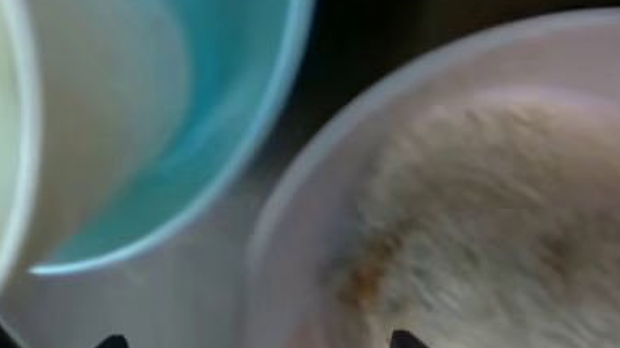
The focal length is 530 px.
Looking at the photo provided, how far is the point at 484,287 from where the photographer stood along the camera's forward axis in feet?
0.450

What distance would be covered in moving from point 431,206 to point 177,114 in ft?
0.221

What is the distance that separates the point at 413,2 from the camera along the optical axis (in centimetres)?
13.2

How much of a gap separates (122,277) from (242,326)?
3.9cm

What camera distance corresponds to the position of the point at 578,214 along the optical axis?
13.2cm

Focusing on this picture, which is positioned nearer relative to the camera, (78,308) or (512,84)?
(512,84)

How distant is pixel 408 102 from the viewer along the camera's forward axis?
5.14 inches

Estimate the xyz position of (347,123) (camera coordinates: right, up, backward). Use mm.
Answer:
(9, 12, -133)

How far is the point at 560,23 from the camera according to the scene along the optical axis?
0.124 meters

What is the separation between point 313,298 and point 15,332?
100mm

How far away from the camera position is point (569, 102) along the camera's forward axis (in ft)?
0.417

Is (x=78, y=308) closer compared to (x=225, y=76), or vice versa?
(x=225, y=76)

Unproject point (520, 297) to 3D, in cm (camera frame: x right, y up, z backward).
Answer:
(5.2, -3.1, -13.7)

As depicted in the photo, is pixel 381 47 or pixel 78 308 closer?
pixel 381 47

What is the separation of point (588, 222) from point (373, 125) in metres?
0.055

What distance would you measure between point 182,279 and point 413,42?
91 millimetres

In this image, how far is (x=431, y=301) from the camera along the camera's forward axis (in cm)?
14.0

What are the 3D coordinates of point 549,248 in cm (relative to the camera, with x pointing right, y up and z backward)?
(5.8, -1.8, -13.4)

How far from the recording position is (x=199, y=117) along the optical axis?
5.41 inches

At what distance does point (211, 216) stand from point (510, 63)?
8.5 centimetres

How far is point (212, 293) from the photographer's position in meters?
0.151
